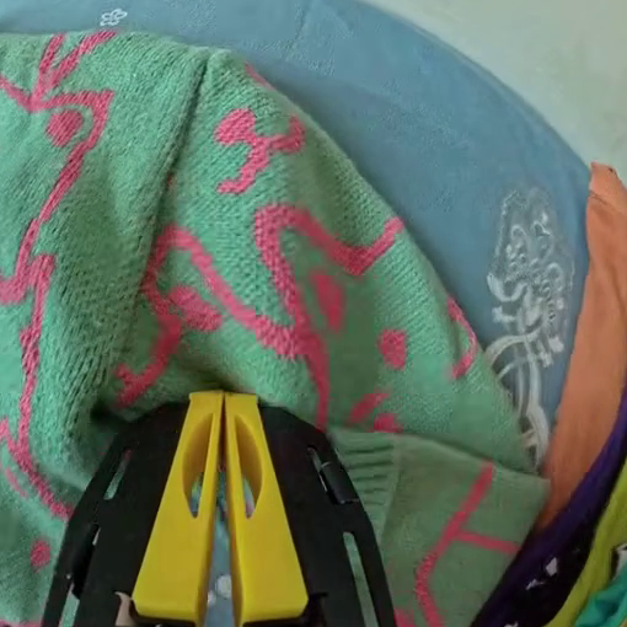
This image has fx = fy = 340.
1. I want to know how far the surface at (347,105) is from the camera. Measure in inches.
roughly 8.9in
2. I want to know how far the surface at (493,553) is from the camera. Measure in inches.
roughly 7.5in
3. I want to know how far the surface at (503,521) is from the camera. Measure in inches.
roughly 7.7in
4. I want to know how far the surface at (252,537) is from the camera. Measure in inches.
roughly 2.4in
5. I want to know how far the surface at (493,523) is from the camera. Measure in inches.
roughly 7.7in
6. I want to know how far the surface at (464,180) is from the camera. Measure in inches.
roughly 9.7in
